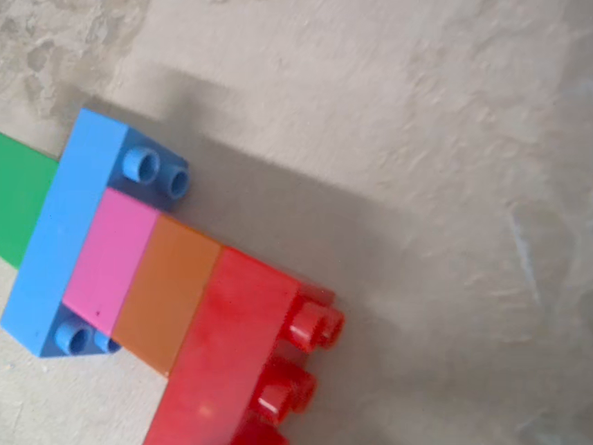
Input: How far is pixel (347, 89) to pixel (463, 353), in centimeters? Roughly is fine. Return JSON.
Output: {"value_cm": 7}
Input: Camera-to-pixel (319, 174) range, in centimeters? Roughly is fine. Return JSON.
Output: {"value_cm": 13}
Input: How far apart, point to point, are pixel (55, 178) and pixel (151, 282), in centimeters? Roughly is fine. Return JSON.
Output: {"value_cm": 5}
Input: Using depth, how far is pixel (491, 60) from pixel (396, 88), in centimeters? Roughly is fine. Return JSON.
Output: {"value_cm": 2}
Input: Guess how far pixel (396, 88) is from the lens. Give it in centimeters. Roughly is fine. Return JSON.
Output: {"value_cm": 13}
